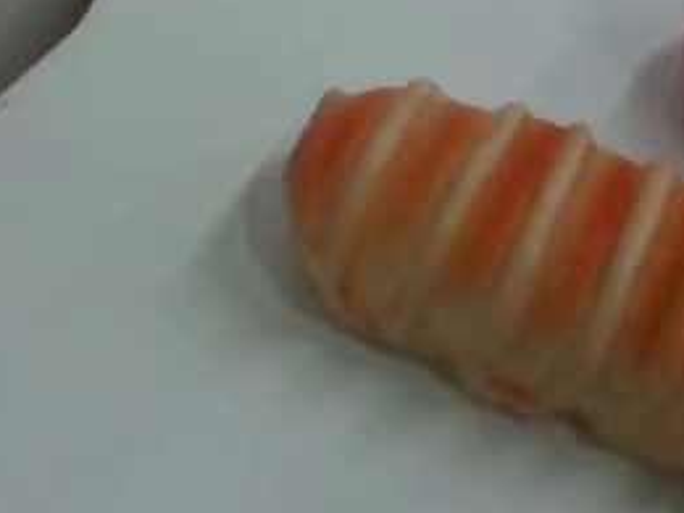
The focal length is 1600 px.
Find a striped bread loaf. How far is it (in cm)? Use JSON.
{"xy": [630, 282], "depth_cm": 31.8}
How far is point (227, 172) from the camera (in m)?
0.39
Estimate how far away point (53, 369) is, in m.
0.35
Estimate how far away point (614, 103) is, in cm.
40.3
